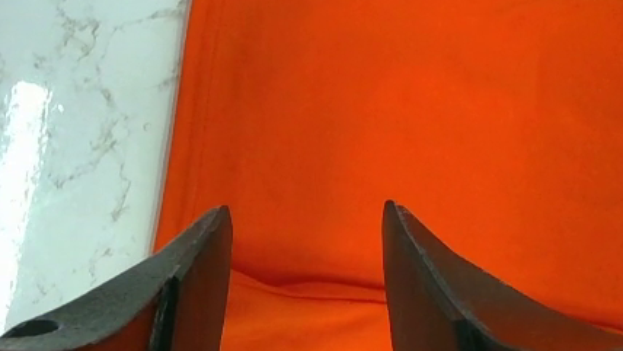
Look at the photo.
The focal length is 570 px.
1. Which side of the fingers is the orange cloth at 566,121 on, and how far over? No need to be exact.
Right: 17cm.
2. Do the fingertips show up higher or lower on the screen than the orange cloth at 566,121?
Lower.
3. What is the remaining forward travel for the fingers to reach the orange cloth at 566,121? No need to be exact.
About 17cm.
